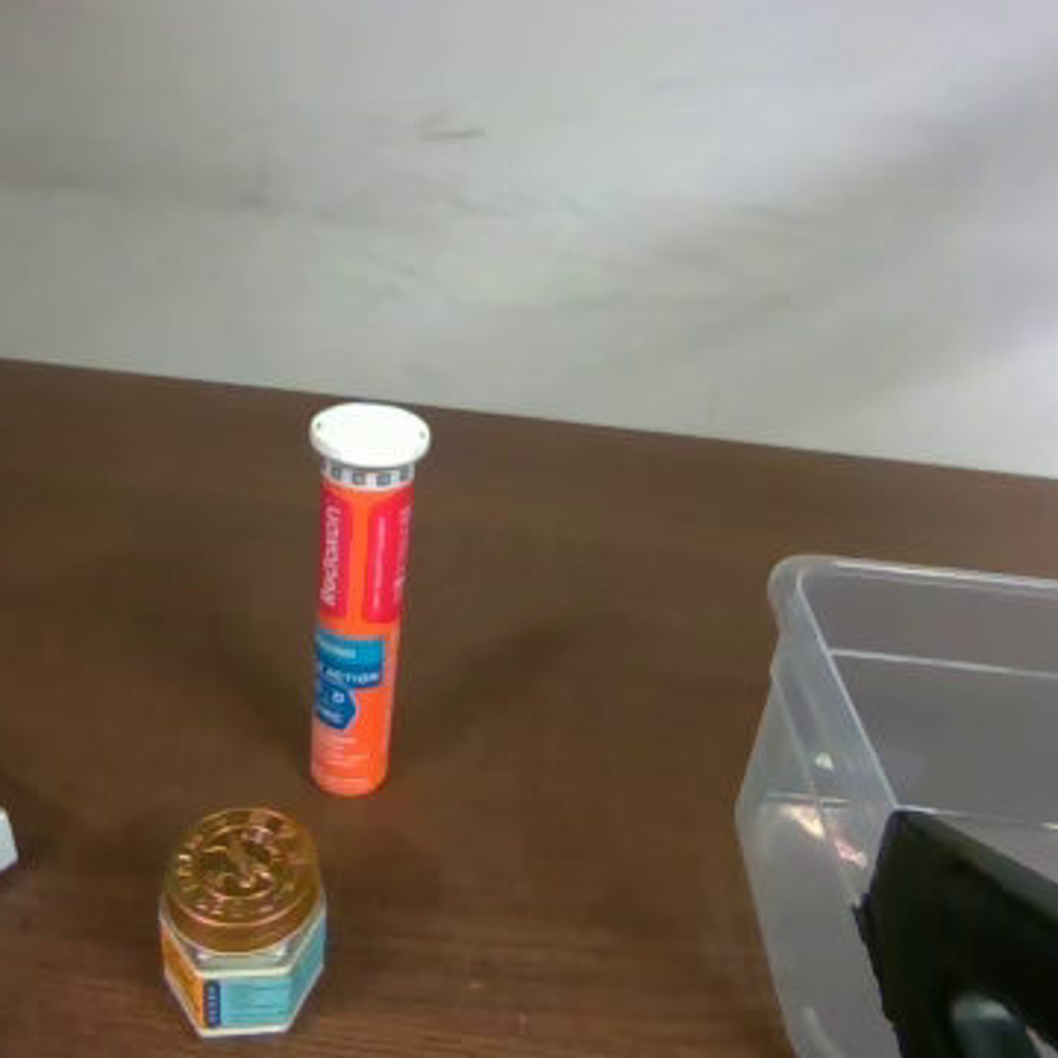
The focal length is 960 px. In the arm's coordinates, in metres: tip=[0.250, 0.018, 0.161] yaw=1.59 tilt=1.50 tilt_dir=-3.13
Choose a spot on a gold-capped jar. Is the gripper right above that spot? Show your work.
Gold-capped jar: at (242, 894)
Spot straight below the gripper: below the image
Gap right in the image ≈ -0.032 m
Gap up in the image ≈ 0.093 m
Image right, in the arm's axes = (cos(yaw), sin(yaw)) = (cos(1.59), sin(1.59)) = (-0.019, 1.000)
Image up, in the arm's axes = (-sin(yaw), cos(yaw)) = (-1.000, -0.019)
Move = gap right · image right + gap up · image up = -0.032 · (-0.019, 1.000) + 0.093 · (-1.000, -0.019) = (-0.092, -0.034) m
Target = tip + move = (0.250, 0.018) + (-0.092, -0.034) = (0.158, -0.016) m
Length of the move = √((-0.092)² + (-0.034)²) = 0.098 m
Lined up (within 0.02 m)? 0.098 ≥ 0.02, so no
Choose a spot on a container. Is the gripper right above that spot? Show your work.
Container: at (365, 436)
Spot straight below the gripper: below the image
Gap right in the image ≈ -0.011 m
Gap up in the image ≈ 0.188 m
Image right, in the arm's axes = (cos(yaw), sin(yaw)) = (cos(1.59), sin(1.59)) = (-0.019, 1.000)
Image up, in the arm's axes = (-sin(yaw), cos(yaw)) = (-1.000, -0.019)
Move = gap right · image right + gap up · image up = -0.011 · (-0.019, 1.000) + 0.188 · (-1.000, -0.019) = (-0.188, -0.015) m
Target = tip + move = (0.250, 0.018) + (-0.188, -0.015) = (0.062, 0.003) m
Length of the move = √((-0.188)² + (-0.015)²) = 0.189 m
Lined up (within 0.02 m)? 0.189 ≥ 0.02, so no
